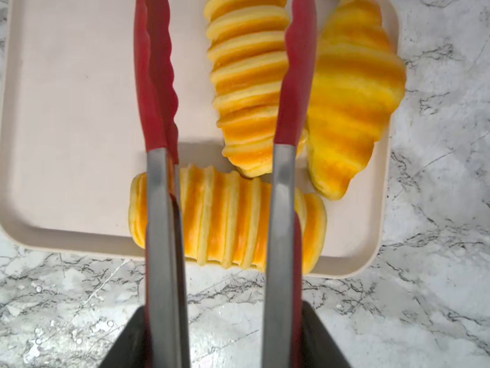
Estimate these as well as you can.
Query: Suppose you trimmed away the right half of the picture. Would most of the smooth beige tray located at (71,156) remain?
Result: yes
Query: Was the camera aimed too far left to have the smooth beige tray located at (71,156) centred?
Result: no
